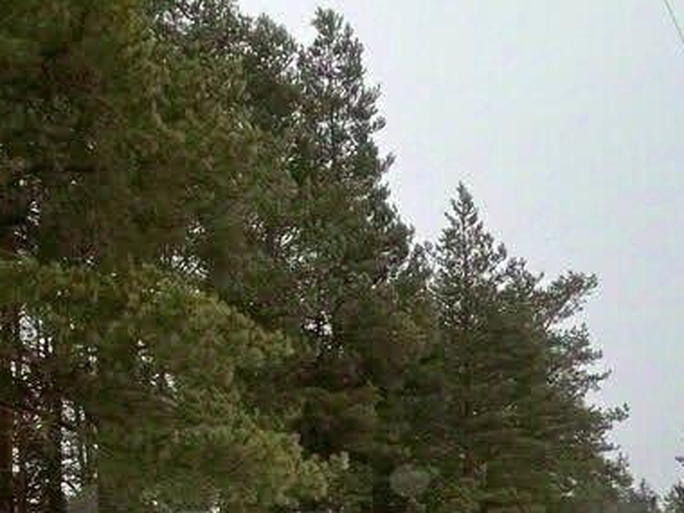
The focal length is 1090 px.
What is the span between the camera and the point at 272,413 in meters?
18.6

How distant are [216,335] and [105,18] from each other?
301cm

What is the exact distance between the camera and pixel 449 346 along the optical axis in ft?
100

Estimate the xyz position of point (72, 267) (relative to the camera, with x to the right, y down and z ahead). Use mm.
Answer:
(-2696, 107, 10593)

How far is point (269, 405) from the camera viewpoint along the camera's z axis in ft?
65.6

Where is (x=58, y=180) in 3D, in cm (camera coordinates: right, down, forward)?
(-284, -75, 1063)

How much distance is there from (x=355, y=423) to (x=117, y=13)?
1562 cm

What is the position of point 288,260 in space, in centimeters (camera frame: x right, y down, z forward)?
(-107, 9, 2047)

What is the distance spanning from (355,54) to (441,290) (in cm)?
717

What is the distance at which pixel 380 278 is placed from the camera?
86.0 ft

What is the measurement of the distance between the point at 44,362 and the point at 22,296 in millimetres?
2147

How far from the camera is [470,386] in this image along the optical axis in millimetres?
30420

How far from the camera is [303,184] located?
21.8m

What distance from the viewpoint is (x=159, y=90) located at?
9937mm

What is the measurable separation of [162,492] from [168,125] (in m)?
3.61

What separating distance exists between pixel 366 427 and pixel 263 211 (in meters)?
9.76

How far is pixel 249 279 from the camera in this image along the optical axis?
18.5 m

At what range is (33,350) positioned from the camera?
12.8 meters
